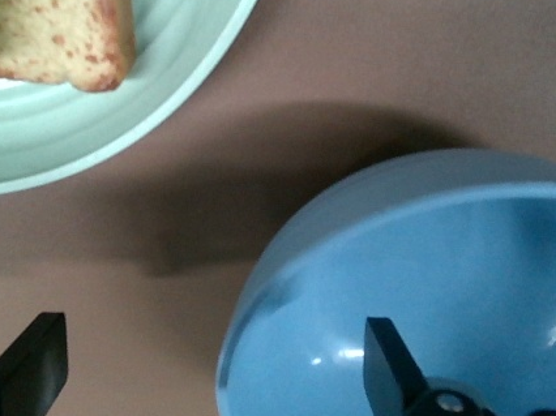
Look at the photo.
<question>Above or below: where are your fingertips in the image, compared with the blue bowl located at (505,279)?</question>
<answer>below</answer>
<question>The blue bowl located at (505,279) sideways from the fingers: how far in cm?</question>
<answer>10.1 right</answer>
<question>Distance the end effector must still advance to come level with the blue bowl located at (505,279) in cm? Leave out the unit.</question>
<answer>1.4</answer>
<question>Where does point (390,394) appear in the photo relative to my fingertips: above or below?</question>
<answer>below</answer>
